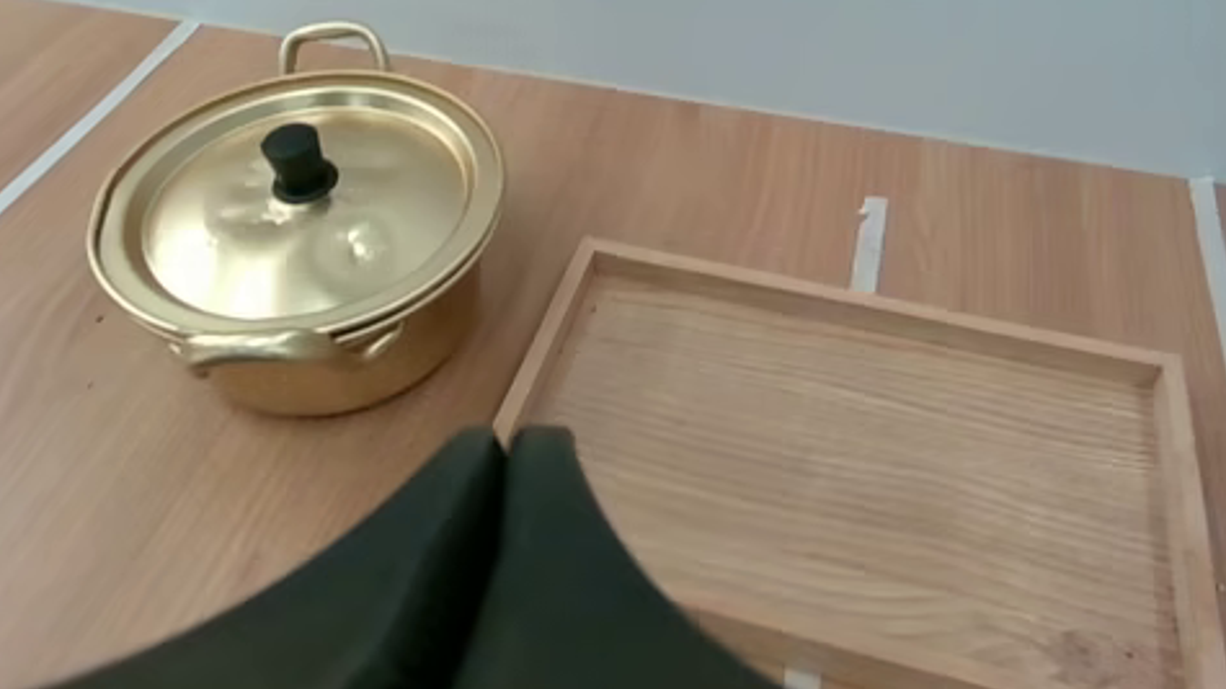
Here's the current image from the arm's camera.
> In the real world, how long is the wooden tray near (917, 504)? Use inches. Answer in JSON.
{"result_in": 10.3}
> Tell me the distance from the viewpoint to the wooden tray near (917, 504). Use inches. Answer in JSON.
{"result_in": 15.0}
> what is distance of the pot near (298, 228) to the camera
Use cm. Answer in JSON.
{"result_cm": 40.4}
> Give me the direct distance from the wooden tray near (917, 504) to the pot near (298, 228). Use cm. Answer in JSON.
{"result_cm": 26.5}
